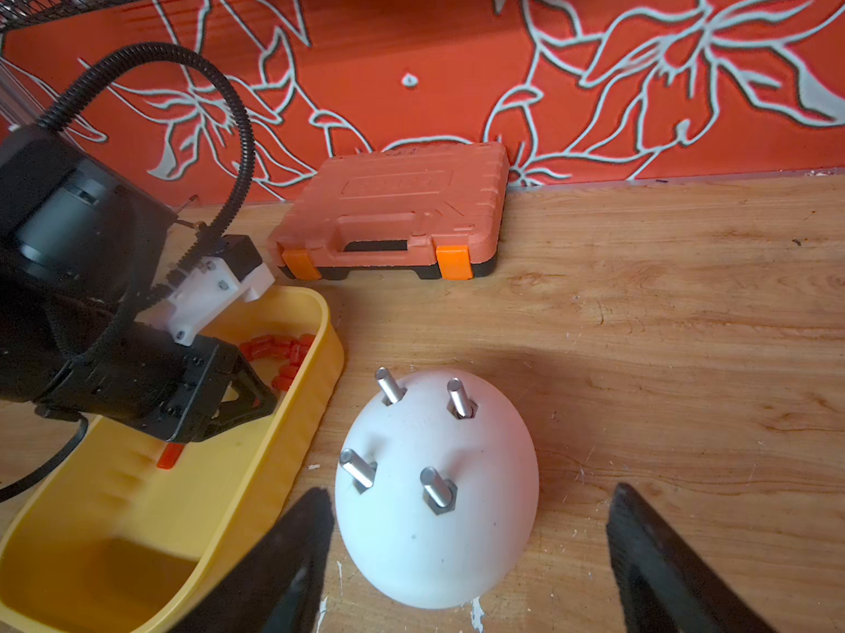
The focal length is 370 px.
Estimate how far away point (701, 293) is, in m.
0.352
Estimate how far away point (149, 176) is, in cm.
65.4
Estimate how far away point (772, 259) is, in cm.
36.4
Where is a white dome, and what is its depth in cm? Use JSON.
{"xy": [411, 543], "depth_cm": 16.4}
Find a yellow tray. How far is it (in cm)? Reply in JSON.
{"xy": [274, 458], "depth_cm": 26.9}
